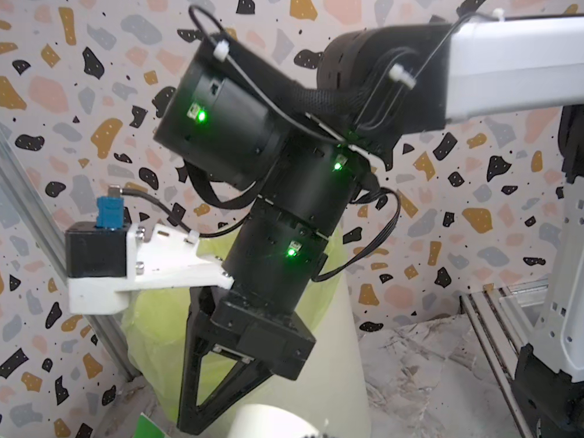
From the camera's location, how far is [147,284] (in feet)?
0.756

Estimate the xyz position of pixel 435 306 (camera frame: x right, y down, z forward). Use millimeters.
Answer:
(296, 168, 773)

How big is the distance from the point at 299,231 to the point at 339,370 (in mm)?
282

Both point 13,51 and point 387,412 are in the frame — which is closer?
point 387,412

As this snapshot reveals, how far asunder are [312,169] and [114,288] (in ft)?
0.425

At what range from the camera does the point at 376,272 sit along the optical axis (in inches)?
29.60

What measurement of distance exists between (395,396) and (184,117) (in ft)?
1.801

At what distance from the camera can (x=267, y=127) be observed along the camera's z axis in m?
0.229

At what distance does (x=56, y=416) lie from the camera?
27.86 inches

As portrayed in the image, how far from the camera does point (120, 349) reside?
0.862 m

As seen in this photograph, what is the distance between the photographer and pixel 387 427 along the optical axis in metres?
0.566

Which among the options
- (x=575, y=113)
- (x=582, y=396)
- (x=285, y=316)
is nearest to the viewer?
(x=285, y=316)

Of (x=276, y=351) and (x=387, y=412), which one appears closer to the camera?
(x=276, y=351)

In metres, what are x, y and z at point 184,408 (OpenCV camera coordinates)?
(-0.069, 0.116, 0.258)

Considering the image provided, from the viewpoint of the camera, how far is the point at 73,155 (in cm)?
71.4

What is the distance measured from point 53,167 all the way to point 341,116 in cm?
66.3

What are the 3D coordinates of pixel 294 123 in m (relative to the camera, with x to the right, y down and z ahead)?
(0.002, -0.052, 0.231)

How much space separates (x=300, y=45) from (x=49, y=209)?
531mm

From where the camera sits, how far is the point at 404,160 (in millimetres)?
660

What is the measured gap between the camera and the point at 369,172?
10.11 inches

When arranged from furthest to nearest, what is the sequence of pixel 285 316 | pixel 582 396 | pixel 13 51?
pixel 13 51, pixel 582 396, pixel 285 316

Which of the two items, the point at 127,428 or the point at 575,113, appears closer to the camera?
the point at 575,113

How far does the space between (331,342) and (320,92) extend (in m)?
0.295
